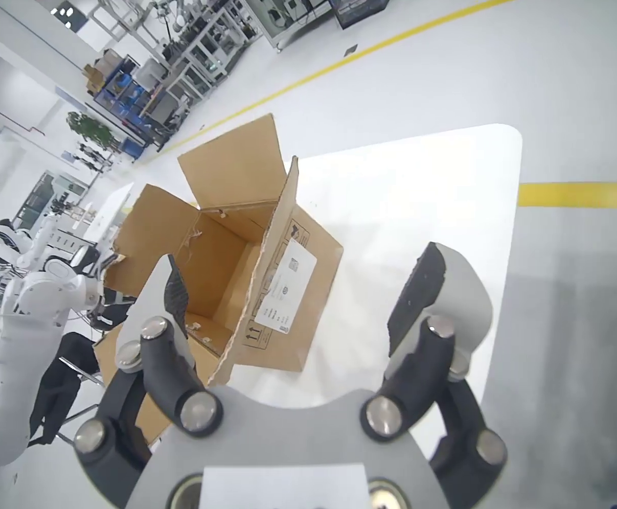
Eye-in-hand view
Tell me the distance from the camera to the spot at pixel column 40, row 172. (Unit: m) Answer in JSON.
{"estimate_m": 4.674}
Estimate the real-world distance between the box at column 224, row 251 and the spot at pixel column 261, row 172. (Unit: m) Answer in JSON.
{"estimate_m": 0.304}
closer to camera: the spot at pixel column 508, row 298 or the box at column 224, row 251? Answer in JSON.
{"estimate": "box at column 224, row 251"}
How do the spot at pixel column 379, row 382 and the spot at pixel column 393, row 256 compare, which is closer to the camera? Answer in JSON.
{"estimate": "spot at pixel column 379, row 382"}
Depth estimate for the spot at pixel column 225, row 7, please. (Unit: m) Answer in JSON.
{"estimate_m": 3.850}
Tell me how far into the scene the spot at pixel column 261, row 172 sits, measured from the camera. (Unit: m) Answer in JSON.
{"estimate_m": 0.348}
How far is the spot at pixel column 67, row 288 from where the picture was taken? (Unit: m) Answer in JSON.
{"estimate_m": 0.448}
